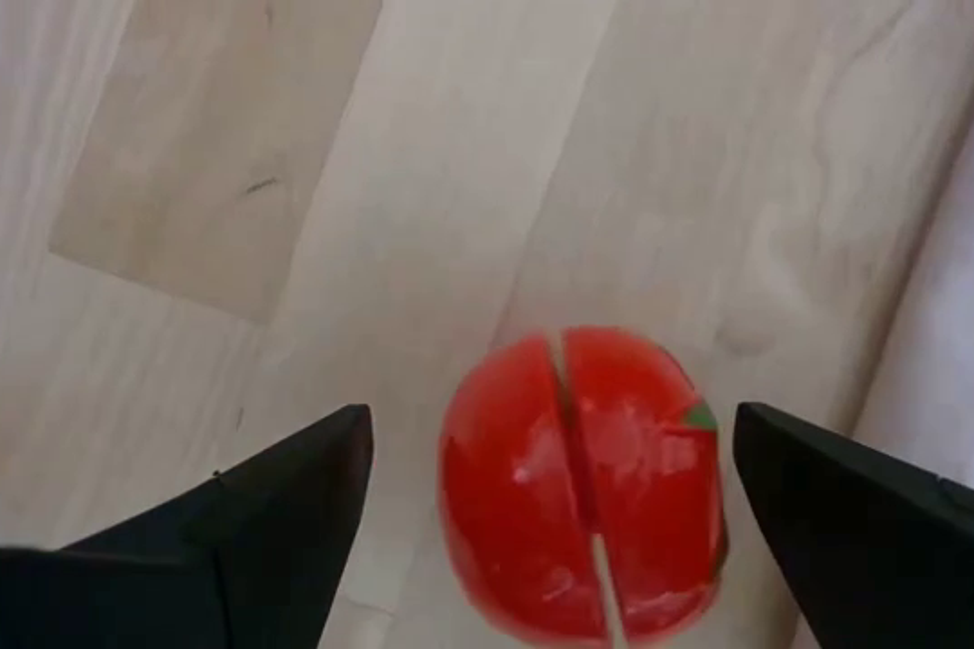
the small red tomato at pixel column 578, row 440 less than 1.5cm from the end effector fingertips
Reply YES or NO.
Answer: NO
